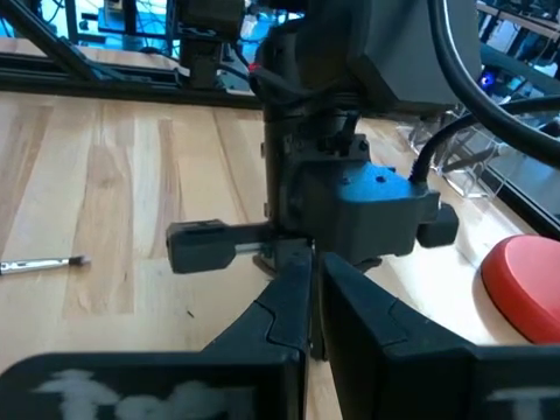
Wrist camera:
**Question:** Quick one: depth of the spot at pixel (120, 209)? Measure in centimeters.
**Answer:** It's roughly 33.1 cm from the lens.

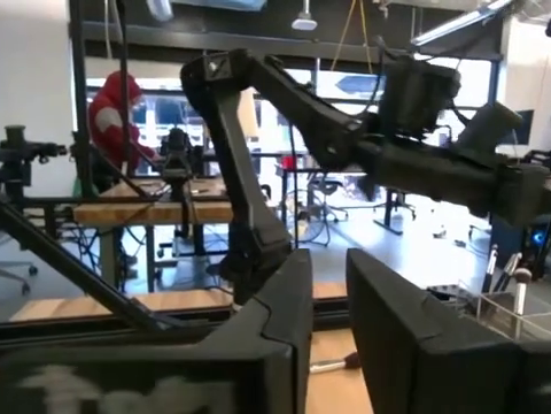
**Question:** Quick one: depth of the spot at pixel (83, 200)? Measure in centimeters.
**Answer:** It's roughly 152.6 cm from the lens.

